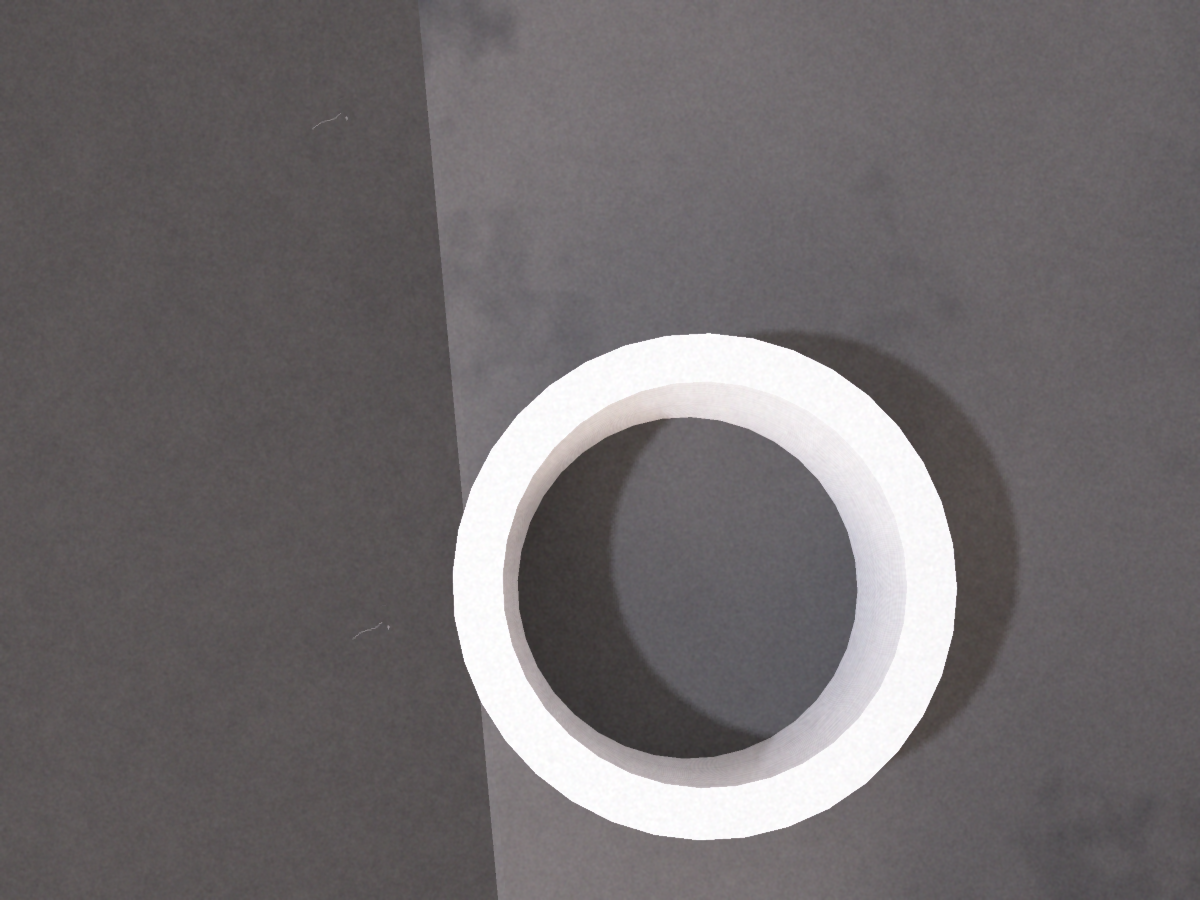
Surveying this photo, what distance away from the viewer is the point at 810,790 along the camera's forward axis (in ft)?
0.801

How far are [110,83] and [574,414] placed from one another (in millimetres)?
827

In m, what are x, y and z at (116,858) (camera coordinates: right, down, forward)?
(-0.326, 0.275, 0.893)

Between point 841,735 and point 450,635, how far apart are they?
68.6 cm

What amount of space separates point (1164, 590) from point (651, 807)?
0.133 metres

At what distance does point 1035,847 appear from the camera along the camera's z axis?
0.950 ft

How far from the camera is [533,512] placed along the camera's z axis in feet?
0.964

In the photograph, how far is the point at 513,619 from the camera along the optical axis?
26.9 cm

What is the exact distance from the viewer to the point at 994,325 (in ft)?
0.995

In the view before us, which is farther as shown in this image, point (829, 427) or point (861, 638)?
point (861, 638)

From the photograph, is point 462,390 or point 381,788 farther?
point 381,788

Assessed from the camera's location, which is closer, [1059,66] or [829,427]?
[829,427]

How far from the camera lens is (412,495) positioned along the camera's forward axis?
0.922 m

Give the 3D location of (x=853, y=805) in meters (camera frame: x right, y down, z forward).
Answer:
(0.056, 0.078, 0.291)

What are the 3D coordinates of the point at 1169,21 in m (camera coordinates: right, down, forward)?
(0.134, -0.101, 0.312)

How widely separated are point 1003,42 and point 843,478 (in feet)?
0.382

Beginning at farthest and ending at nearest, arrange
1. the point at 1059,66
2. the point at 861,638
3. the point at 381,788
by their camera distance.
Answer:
the point at 381,788 > the point at 1059,66 > the point at 861,638

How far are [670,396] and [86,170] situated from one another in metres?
0.803

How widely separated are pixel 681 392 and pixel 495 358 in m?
0.056

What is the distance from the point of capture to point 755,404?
10.57 inches

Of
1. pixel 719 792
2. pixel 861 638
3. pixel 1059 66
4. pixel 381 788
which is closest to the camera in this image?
pixel 719 792

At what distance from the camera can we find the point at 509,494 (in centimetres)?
25.0

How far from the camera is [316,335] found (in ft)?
3.069
